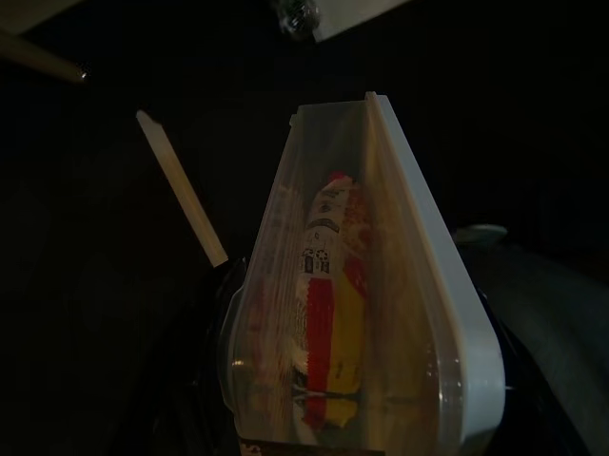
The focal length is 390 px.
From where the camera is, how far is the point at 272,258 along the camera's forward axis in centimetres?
11.3

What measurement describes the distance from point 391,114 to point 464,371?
145mm

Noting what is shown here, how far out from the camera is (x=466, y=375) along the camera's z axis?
0.207ft

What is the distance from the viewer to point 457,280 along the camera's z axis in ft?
0.264

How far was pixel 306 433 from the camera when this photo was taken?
8.2cm

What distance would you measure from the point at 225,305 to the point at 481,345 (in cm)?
5.0

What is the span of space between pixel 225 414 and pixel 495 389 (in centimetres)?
4.9

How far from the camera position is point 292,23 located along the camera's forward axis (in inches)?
22.25

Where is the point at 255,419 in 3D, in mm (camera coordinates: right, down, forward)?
(-11, 39, 78)

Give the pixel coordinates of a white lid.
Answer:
(371, 314)

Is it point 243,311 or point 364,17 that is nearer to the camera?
point 243,311

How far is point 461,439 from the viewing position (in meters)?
0.062

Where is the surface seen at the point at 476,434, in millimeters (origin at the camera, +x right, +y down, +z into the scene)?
(27, 33, 62)

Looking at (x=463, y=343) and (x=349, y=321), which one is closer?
(x=463, y=343)

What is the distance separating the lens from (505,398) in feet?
0.210

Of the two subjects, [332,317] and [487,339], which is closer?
[487,339]

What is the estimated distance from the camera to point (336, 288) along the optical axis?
0.102 meters
